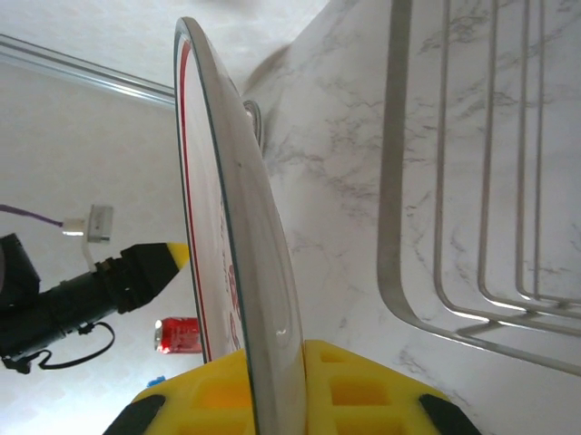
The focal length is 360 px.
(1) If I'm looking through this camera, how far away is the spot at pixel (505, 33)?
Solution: about 252 mm
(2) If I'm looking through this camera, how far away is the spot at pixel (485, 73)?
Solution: about 262 mm
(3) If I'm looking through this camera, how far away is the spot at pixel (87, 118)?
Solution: about 744 mm
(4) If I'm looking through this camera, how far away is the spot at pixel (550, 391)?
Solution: about 195 mm
